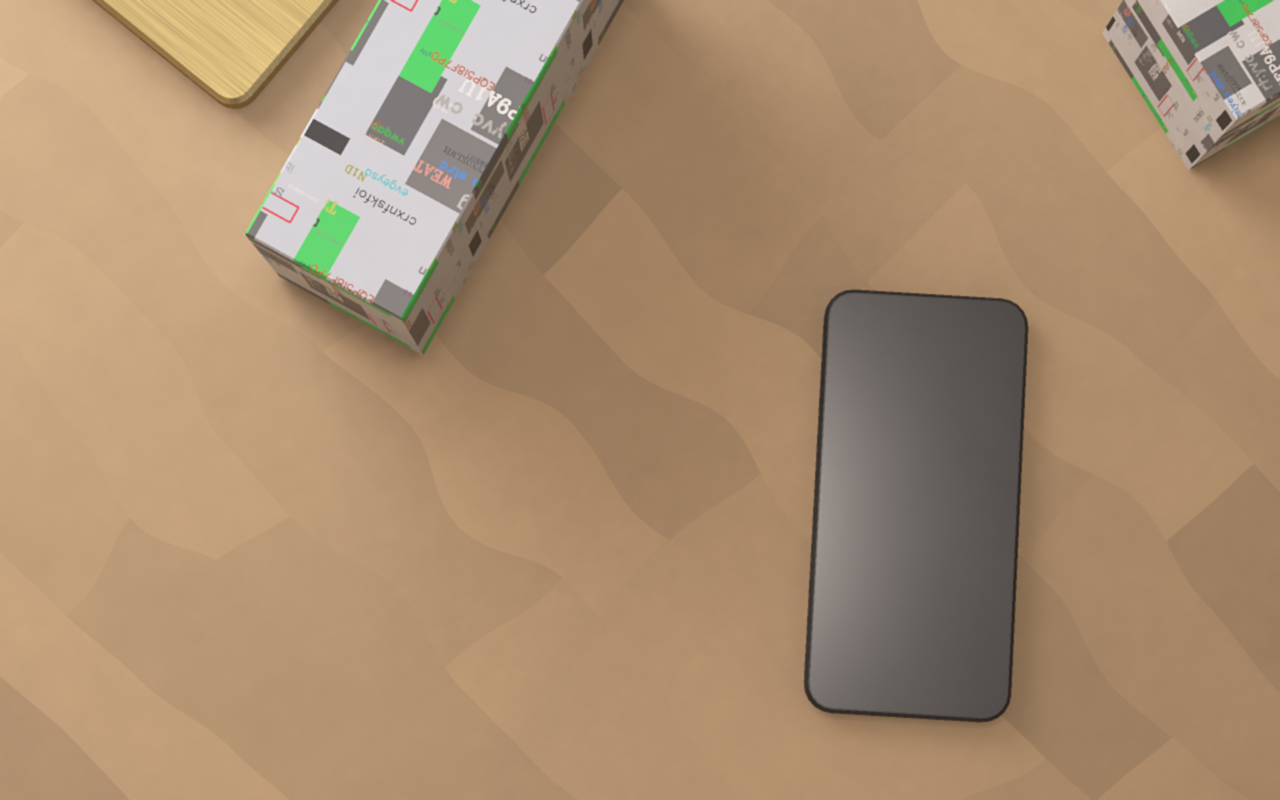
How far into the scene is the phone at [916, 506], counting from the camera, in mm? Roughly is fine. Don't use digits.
One thousand eighty-five millimetres
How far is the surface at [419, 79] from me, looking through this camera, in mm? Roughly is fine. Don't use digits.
One thousand sixteen millimetres
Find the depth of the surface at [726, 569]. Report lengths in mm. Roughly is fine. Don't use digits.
One thousand ninety-one millimetres
